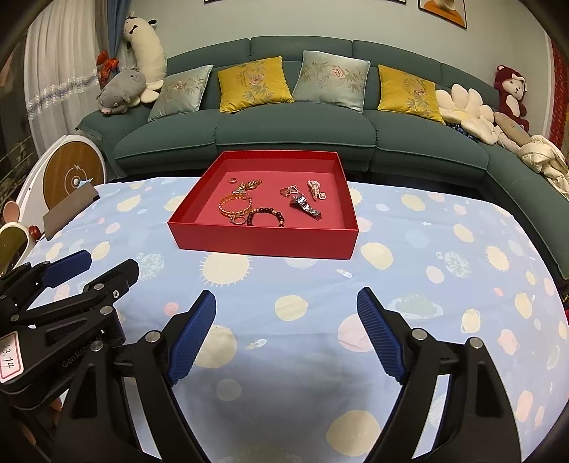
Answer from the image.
- So how far is the point at x=250, y=151 from the point at x=339, y=165 in centimetres? Round it. Number only.
= 18
- I need to know which of the point at x=250, y=151 and the point at x=336, y=344 is farther from the camera.
= point at x=250, y=151
- How far apart are the point at x=336, y=344 and the point at x=312, y=66 in real space, point to point in centimetres? Round it. Number only.
= 136
- Determine whether the point at x=312, y=66 is located at a distance greater than 250 centimetres from the camera.
= no
